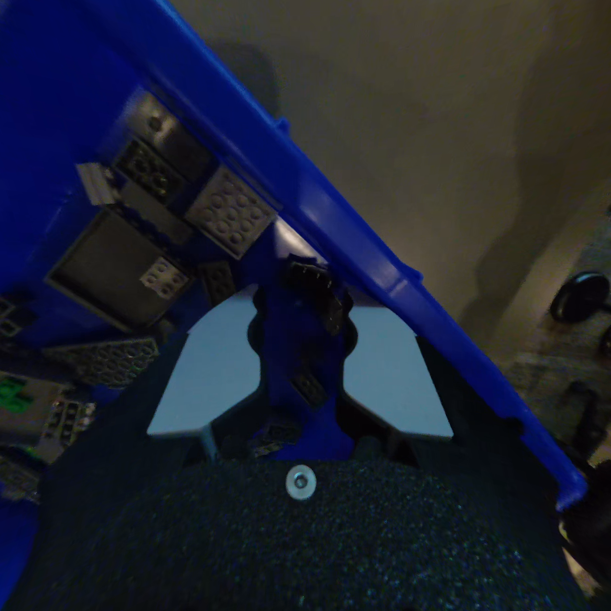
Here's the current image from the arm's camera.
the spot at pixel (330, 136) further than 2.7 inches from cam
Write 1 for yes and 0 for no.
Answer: 1
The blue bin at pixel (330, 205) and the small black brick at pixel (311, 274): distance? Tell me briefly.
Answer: I'd say 2 inches.
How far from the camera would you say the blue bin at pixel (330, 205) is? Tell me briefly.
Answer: The camera is 3 inches from the blue bin at pixel (330, 205).
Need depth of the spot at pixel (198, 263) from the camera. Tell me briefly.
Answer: About 5 inches.
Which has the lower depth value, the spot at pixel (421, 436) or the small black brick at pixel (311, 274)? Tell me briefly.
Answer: Going with the spot at pixel (421, 436).
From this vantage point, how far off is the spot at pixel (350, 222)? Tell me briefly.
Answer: Roughly 4 inches from the viewpoint.
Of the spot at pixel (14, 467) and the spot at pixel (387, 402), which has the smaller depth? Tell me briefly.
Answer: The spot at pixel (387, 402), by the look of it.
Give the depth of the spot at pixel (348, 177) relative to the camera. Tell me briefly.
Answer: Close to 5 inches.
